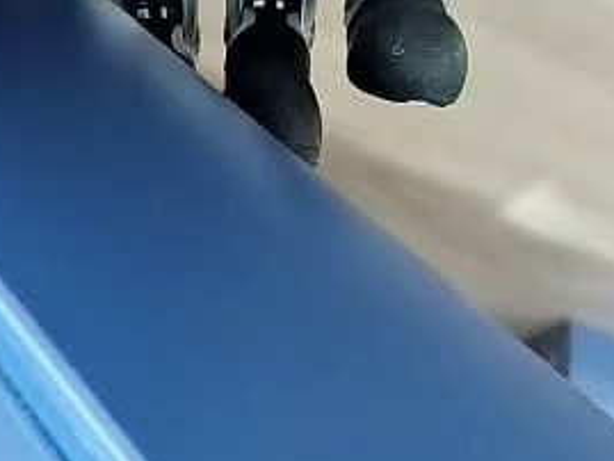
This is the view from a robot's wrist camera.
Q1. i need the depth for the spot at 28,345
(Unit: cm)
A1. roughly 6.3 centimeters

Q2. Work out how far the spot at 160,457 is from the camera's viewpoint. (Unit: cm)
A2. roughly 6.3 centimeters

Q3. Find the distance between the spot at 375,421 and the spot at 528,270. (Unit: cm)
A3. roughly 28.7 centimeters

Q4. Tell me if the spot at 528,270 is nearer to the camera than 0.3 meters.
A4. no

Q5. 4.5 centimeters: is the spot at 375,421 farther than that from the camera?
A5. yes

